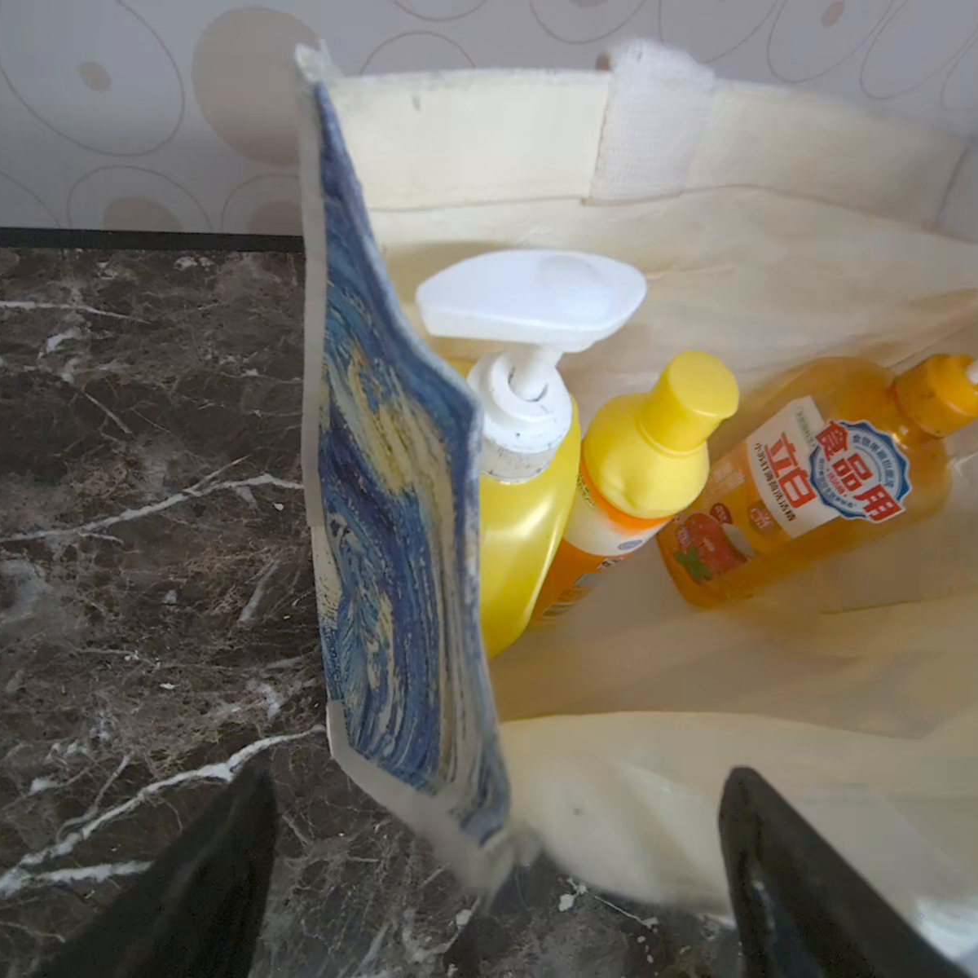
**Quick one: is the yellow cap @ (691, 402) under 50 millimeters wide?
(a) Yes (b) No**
(a) Yes

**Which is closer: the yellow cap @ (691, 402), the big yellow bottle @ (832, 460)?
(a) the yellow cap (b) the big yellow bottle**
(a) the yellow cap

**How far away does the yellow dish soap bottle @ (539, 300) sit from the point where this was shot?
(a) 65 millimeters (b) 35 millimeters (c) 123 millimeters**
(c) 123 millimeters

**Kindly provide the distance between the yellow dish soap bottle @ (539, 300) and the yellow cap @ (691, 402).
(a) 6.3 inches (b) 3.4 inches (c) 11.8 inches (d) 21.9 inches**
(b) 3.4 inches

